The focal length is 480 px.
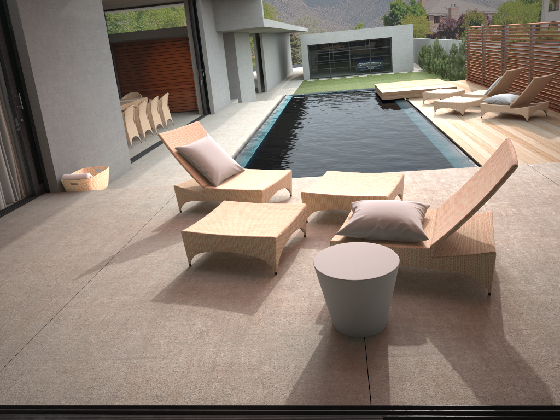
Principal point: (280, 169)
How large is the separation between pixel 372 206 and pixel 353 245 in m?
0.52

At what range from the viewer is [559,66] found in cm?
950

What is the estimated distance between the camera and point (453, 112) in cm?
1074

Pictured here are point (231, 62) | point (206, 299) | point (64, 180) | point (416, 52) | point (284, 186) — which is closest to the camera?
point (206, 299)

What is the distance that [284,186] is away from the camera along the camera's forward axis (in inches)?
194

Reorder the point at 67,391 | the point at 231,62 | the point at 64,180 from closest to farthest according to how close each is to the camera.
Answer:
the point at 67,391, the point at 64,180, the point at 231,62

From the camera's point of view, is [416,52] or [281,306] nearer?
[281,306]

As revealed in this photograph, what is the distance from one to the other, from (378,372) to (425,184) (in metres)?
3.06

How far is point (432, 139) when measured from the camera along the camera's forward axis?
27.6ft

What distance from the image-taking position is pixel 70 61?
6.65m

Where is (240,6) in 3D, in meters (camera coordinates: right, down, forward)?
(-1.19, -4.93, 14.66)

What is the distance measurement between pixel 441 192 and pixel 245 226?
7.22 feet

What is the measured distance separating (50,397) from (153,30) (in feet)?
46.4

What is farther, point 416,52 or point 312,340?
point 416,52

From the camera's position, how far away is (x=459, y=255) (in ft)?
9.61

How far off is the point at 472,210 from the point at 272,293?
1.36 metres

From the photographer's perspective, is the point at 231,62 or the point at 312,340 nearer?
the point at 312,340

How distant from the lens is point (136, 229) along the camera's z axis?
4.60m

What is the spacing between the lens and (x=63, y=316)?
125 inches

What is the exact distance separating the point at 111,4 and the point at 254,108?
4.86 meters

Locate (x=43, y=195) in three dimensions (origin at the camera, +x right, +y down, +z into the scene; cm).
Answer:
(-299, 33, 612)

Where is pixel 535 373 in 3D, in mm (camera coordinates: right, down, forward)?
(1194, 954, 2261)

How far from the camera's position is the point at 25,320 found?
3174 mm
